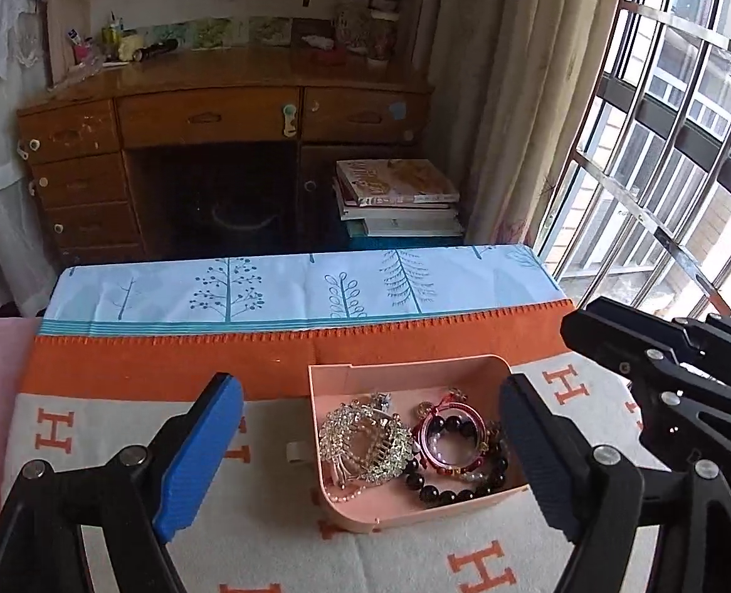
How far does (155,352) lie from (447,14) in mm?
1034

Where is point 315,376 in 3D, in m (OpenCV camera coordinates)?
(-0.042, 0.067, 0.317)

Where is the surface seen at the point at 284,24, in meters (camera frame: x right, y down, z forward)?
(-0.303, -0.989, 1.138)

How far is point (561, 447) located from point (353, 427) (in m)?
0.232

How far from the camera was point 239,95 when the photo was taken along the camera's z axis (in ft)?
2.710

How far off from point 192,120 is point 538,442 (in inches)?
40.02

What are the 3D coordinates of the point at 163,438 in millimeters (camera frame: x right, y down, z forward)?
(-51, 37, 84)

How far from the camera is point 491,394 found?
13.60 inches

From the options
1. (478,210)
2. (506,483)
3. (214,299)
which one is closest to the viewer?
(506,483)

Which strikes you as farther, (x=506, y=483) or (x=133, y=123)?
(x=133, y=123)

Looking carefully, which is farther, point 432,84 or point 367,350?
point 432,84

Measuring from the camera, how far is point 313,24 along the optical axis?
1.157 m

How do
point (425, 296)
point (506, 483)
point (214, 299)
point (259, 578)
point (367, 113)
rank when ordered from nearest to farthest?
point (259, 578), point (506, 483), point (214, 299), point (425, 296), point (367, 113)

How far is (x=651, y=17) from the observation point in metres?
0.466

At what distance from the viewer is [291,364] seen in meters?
0.364

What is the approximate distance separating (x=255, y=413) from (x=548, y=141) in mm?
611

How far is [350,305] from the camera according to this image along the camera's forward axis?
16.90 inches

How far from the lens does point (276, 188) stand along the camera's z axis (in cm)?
121.3

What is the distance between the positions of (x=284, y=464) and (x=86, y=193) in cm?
104.2

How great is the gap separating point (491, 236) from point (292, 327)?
0.528 meters

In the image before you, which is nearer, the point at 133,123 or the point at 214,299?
the point at 214,299

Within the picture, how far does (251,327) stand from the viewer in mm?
389

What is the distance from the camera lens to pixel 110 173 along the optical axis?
86.5 cm
